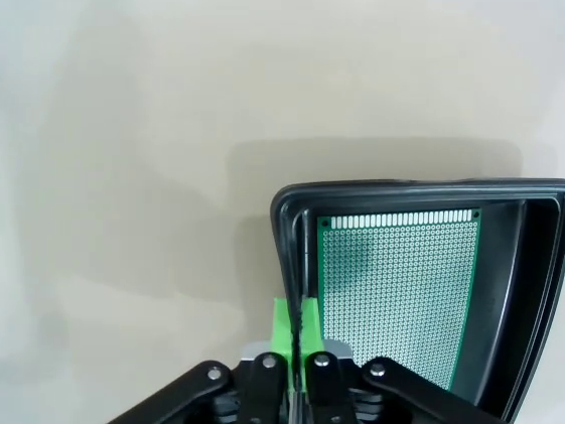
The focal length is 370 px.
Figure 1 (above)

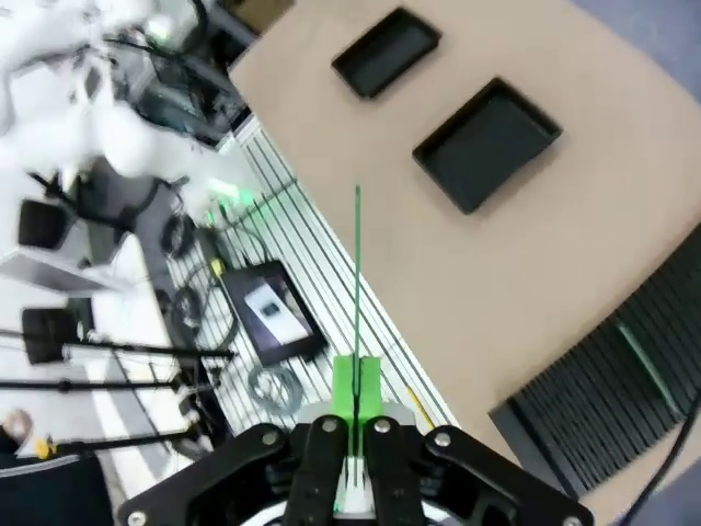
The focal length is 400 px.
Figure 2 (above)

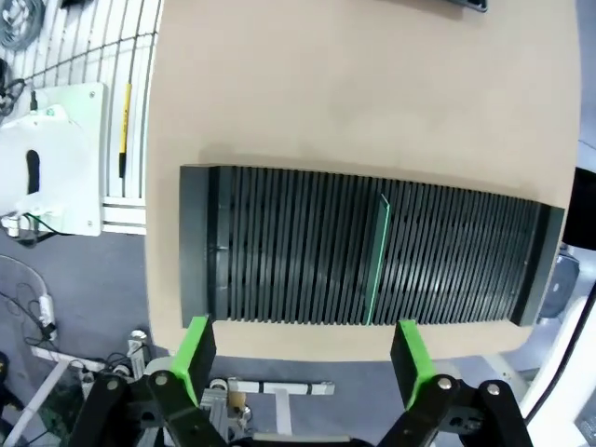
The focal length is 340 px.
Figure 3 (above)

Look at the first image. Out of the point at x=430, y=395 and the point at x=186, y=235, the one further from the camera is the point at x=186, y=235.
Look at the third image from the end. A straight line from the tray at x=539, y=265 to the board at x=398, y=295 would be 75mm long.
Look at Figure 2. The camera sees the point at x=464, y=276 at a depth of 542mm.
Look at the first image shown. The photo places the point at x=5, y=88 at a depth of 136mm.
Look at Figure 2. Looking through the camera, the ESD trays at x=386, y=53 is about 659mm away.
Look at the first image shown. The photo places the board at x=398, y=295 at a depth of 169mm.
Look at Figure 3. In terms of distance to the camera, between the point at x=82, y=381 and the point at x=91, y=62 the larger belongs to the point at x=82, y=381.
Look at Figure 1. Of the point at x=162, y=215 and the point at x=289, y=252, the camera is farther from the point at x=162, y=215.
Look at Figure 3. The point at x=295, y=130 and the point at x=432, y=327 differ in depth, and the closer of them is the point at x=295, y=130.
